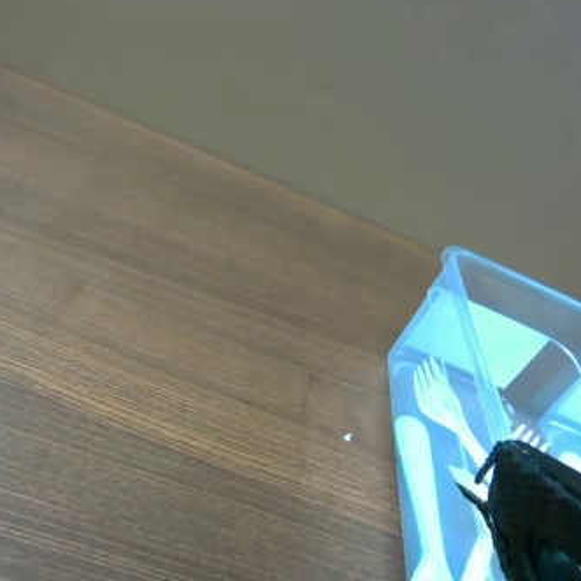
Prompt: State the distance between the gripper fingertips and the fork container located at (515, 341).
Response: ~0.391 m

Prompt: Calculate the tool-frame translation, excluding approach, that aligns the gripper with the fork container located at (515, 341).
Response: right by 0.217 m and down by 0.162 m

